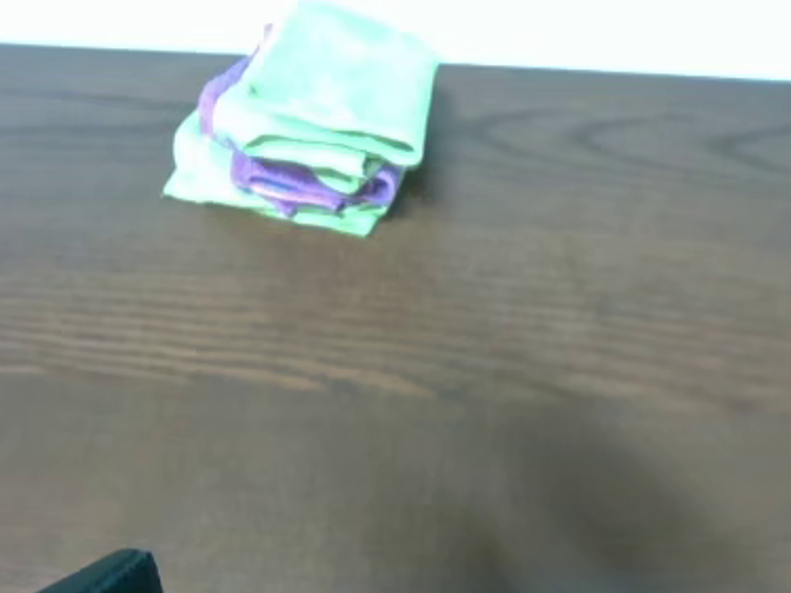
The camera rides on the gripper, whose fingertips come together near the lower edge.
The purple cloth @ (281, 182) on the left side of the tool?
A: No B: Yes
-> B: Yes
